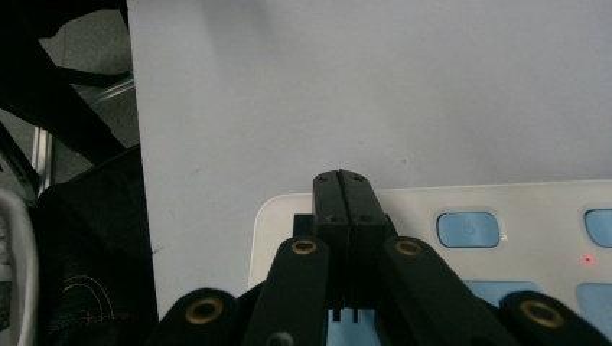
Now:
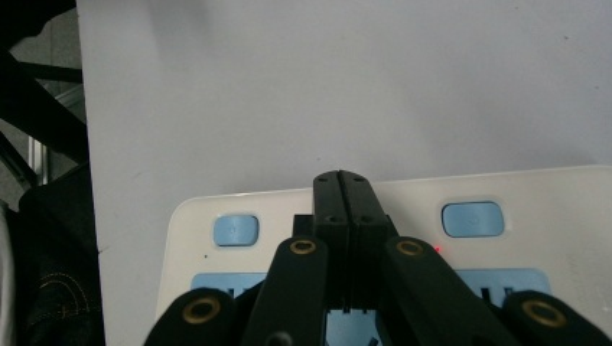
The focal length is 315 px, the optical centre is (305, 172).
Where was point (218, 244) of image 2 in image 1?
hidden
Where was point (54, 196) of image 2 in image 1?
[76, 195]
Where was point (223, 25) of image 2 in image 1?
[285, 24]
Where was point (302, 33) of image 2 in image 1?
[374, 35]
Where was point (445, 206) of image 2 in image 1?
[582, 213]
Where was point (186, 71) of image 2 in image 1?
[248, 68]
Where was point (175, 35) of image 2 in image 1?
[233, 32]
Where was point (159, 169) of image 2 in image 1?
[220, 166]
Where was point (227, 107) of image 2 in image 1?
[295, 105]
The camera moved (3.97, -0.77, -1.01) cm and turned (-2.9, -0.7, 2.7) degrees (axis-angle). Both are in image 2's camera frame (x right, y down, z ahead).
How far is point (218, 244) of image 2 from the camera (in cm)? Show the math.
In image 1: hidden, so can't triangulate
Estimated depth: about 12.2 cm
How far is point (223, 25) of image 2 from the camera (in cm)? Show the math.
In image 1: (285, 24)
Lens distortion: small
Corrected for the turn = (285, 24) rotated by (2.9, 0.7, -2.7) degrees = (281, 5)
Disparity in x = 281 - 223 = 58 px
Pixels from centre = 281 - 305 = -24 px
Depth = (focal length * move right - pixels from centre * move ahead) / disparity = (315 * 3.97 - (-24) * (-1.01)) / 58 = (1250.55 - 24.24) / 58 = 1226.31 / 58 = 21.1 cm
